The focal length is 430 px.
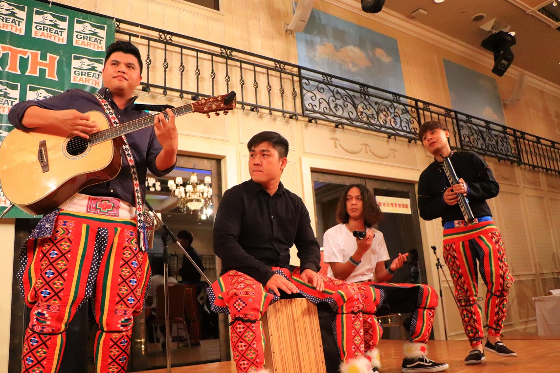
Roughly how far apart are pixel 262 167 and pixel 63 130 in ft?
2.75

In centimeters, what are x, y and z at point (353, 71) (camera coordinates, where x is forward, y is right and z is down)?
(584, 102, -159)

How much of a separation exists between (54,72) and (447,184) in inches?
124

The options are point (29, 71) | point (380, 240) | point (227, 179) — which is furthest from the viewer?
point (227, 179)

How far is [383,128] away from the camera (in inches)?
221

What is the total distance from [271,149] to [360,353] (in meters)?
0.99

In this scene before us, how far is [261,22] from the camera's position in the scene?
5181mm

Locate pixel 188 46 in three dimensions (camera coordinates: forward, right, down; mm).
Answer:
(4456, -961, -1468)

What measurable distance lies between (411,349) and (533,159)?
6.82 meters

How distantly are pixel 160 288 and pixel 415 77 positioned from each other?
4970mm

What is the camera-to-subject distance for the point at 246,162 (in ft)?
14.5

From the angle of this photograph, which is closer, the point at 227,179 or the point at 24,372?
the point at 24,372

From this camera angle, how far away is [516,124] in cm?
780

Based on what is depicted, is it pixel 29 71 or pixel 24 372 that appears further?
pixel 29 71

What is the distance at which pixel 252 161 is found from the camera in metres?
2.06

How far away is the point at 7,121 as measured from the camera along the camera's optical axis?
3.21 meters

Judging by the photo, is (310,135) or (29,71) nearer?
(29,71)

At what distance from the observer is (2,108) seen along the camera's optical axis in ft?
10.5

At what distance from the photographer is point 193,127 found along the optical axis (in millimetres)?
4141

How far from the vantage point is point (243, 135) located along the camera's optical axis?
14.6 ft

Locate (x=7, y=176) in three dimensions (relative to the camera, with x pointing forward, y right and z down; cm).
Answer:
(155, -98, -4)

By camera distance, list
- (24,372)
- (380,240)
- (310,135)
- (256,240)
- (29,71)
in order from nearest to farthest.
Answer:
(24,372)
(256,240)
(380,240)
(29,71)
(310,135)

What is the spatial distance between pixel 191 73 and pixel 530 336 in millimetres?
4299
